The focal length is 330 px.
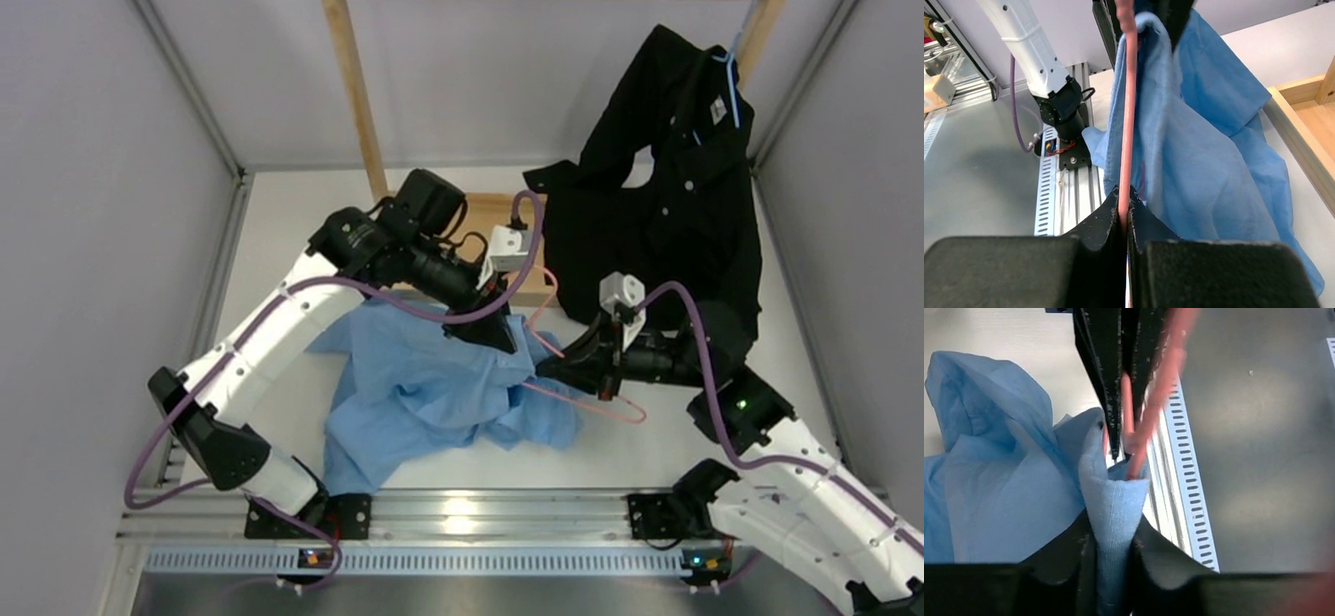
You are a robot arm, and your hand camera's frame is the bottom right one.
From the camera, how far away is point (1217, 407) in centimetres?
55.2

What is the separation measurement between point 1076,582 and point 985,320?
48.2 centimetres

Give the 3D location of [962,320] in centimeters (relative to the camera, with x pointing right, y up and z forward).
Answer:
(-22.8, 19.4, 43.9)

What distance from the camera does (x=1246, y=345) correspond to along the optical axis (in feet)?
1.968

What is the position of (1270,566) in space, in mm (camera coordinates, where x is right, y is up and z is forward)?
(218, -163, 524)

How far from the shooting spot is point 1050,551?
8.9 cm

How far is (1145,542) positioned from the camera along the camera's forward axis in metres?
0.097

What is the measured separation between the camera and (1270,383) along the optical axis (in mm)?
601

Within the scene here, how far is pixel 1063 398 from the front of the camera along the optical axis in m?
0.467

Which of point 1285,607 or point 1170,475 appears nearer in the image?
point 1285,607

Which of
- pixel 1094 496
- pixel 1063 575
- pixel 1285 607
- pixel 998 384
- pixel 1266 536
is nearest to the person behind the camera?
pixel 1285 607

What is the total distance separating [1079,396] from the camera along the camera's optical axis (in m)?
0.476

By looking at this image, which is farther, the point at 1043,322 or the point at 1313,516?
the point at 1313,516

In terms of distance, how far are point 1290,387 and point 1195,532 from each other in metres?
0.331

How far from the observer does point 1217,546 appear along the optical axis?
0.501m

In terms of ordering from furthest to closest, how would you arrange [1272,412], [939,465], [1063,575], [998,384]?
1. [1272,412]
2. [939,465]
3. [998,384]
4. [1063,575]

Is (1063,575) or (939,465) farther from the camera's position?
(939,465)

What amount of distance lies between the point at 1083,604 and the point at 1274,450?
1.843 feet

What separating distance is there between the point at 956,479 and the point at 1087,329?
235mm

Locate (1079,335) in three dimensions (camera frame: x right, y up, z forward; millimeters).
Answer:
(-29, 74, 192)

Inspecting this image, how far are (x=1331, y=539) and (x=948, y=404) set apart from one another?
0.615m

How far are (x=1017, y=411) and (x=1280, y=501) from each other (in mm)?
454

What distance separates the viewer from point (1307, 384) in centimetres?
63.0
